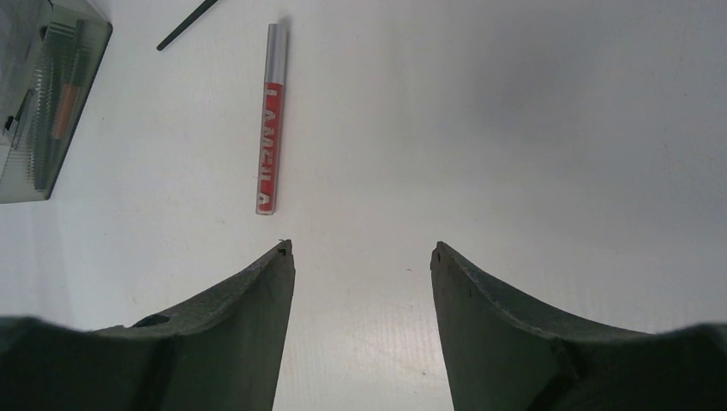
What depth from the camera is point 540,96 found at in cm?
18.6

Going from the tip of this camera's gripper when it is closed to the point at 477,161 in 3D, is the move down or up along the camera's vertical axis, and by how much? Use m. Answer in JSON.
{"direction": "up", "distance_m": 0.041}

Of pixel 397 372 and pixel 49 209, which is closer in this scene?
pixel 397 372

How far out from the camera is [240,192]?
29.1 centimetres

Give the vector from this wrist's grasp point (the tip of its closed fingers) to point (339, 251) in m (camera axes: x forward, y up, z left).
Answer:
(0.101, -0.014, 0.017)

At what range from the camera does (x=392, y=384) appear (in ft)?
0.779

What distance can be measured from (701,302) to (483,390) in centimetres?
14.2

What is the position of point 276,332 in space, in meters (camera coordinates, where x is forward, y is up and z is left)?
(0.117, -0.040, 0.029)

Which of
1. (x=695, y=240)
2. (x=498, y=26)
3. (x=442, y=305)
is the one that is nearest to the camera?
(x=442, y=305)

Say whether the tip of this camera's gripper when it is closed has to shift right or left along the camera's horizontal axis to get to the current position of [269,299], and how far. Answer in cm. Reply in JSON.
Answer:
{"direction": "left", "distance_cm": 2.7}

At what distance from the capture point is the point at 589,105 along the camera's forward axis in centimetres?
17.6

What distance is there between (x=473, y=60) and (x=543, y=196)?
3.23 inches

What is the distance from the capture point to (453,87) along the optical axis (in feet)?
0.679

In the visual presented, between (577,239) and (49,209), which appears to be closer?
(577,239)

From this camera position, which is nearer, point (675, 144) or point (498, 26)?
point (675, 144)

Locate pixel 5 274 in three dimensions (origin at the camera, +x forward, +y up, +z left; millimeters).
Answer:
(528, -99, 521)

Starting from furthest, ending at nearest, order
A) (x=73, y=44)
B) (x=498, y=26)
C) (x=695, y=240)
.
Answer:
(x=73, y=44), (x=498, y=26), (x=695, y=240)

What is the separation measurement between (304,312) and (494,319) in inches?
8.26

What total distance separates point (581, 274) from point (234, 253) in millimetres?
244

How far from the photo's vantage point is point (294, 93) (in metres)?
0.260

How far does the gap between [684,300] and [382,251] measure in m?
0.151

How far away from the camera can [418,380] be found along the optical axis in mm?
229

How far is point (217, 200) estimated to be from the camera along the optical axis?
1.000 ft

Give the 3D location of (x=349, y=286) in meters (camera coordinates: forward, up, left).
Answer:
(0.249, -0.054, 0.012)

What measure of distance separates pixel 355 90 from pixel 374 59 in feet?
0.072

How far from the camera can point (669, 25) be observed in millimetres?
160

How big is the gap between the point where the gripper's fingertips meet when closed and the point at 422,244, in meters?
0.081
